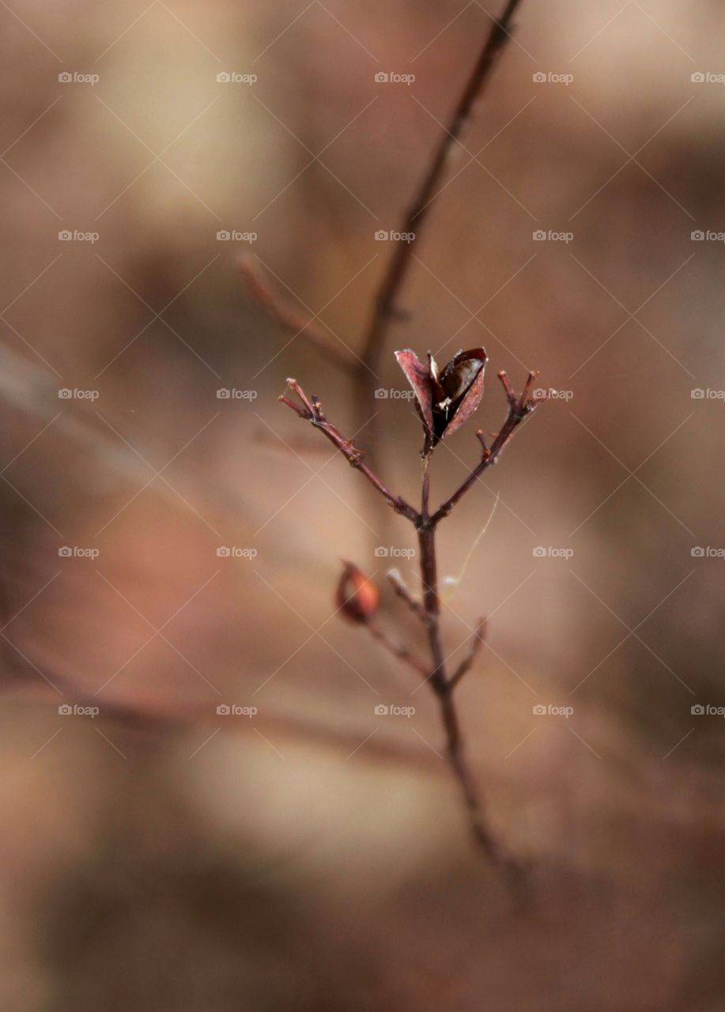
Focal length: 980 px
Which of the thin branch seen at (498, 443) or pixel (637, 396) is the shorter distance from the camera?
The thin branch seen at (498, 443)
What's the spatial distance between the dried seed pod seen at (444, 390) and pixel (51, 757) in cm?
Approx. 8.7 cm
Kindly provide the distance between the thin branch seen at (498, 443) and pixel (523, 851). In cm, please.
Approx. 7.3 cm
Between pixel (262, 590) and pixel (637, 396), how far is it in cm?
Approx. 6.2 cm
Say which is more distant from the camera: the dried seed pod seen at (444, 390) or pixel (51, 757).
Pixel (51, 757)
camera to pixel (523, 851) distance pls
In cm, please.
Approx. 14.3 cm
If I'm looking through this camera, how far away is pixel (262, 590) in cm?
Approx. 14.3 cm
